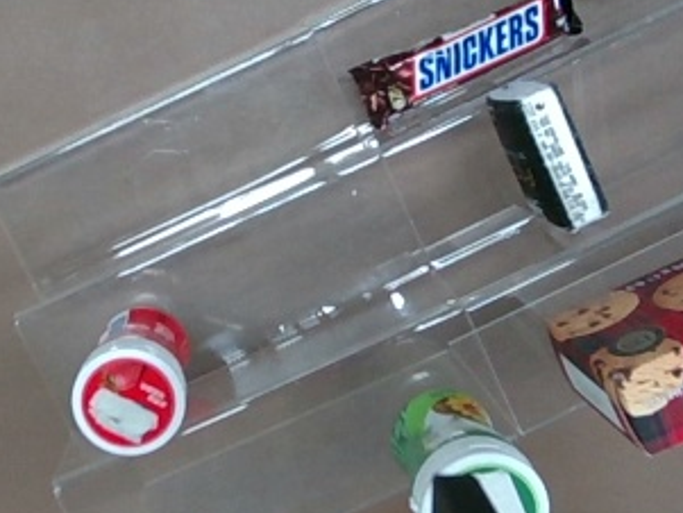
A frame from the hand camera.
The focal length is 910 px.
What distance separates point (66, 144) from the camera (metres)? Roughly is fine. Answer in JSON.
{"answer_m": 0.55}
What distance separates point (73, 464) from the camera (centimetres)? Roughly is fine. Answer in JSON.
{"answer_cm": 56}
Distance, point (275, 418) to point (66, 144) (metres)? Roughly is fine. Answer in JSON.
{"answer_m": 0.22}
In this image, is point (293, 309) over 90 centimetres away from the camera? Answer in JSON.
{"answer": false}
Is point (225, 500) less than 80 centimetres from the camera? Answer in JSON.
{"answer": true}
